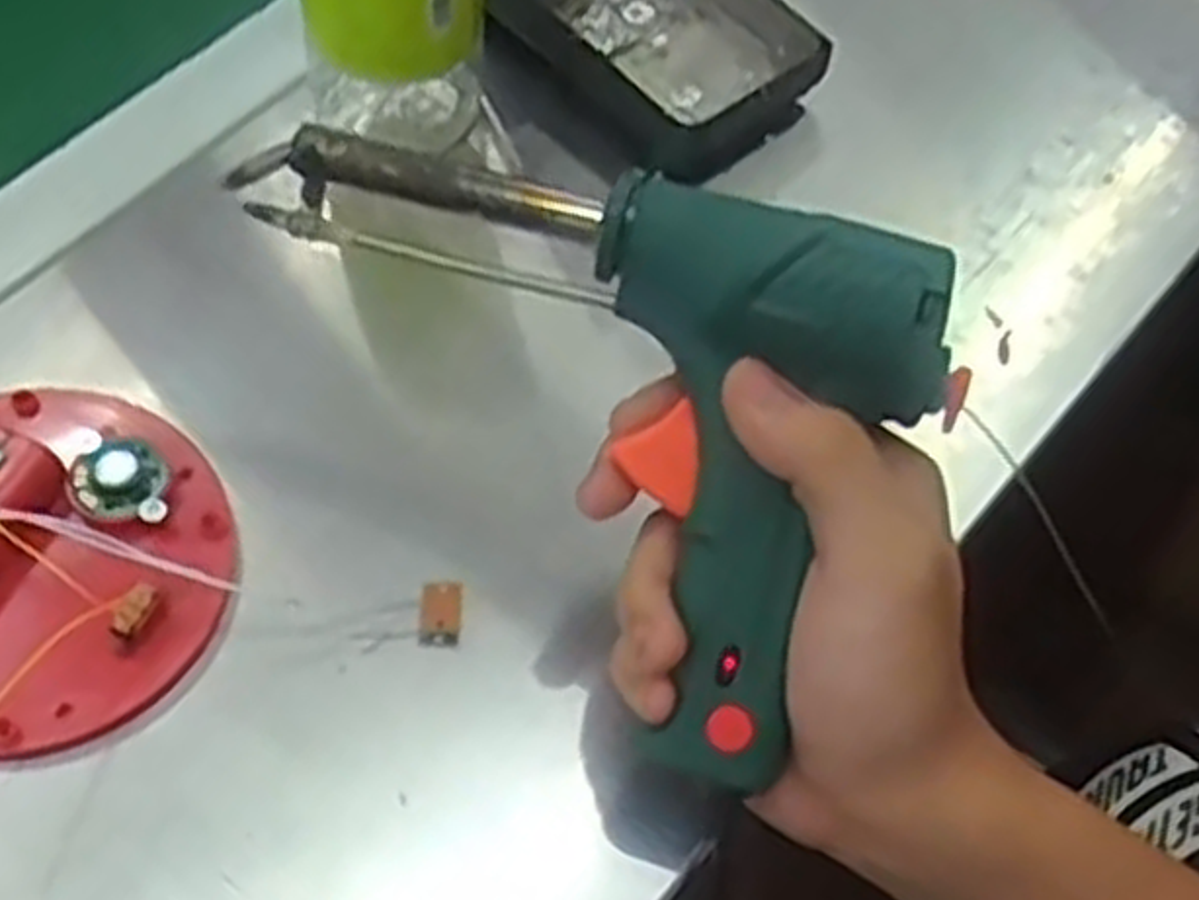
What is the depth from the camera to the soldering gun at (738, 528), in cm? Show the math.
Opposite edges: (275, 147), (910, 426)
True span parallel to the image plane ≈ 17.8 cm
Apparent span = √((910 - 275)² + (426 - 147)²) = 694 px
Focal length ≈ 1350 px
Distance from the camera = focal length × true span / apparent span = 1350 × 17.8 / 694 = 34.6 cm
